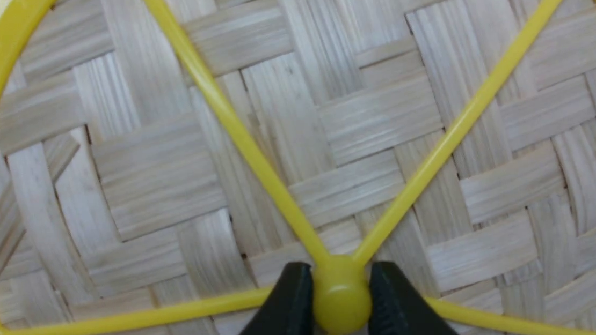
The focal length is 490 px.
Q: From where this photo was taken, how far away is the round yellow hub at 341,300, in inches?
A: 4.2 inches
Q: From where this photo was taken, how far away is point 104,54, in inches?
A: 4.5 inches
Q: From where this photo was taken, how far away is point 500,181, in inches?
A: 4.6 inches
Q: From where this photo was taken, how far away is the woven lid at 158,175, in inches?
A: 4.5 inches
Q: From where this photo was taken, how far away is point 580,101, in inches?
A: 4.7 inches
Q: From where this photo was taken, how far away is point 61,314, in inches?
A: 4.6 inches
